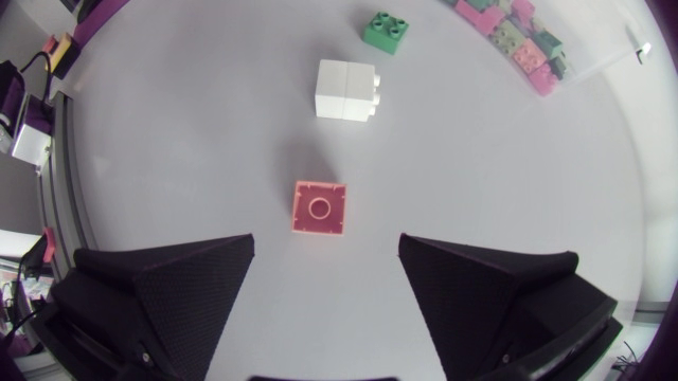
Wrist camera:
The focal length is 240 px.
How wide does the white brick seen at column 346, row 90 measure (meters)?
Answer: 0.040 m
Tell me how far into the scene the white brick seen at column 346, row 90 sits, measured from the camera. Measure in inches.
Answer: 5.9 in
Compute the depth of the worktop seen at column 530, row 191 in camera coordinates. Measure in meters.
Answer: 0.169 m
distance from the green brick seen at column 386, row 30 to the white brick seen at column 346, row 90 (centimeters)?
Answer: 8.5 cm
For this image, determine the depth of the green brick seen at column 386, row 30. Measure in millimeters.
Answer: 177 mm
